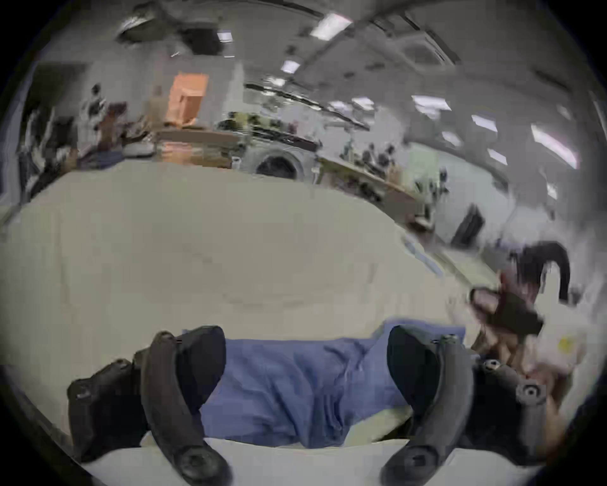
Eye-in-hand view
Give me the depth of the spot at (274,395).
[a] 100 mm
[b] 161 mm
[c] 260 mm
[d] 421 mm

[b]

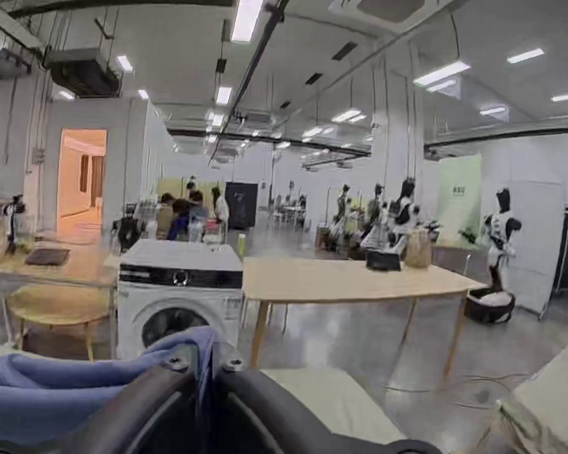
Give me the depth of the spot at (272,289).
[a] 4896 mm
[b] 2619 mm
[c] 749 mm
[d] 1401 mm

[d]

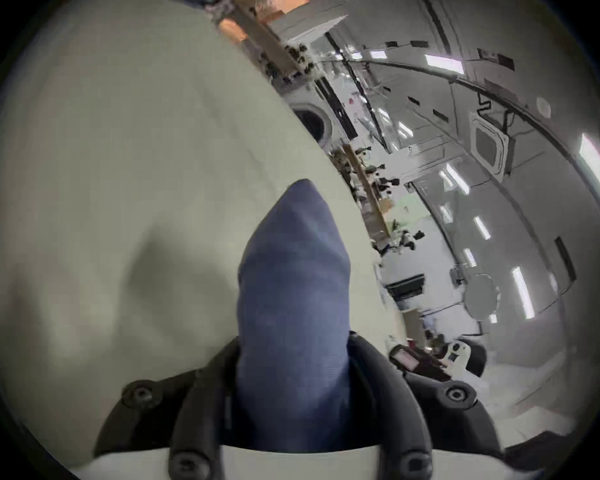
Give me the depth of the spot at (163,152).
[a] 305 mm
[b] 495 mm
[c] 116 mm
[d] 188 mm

[c]

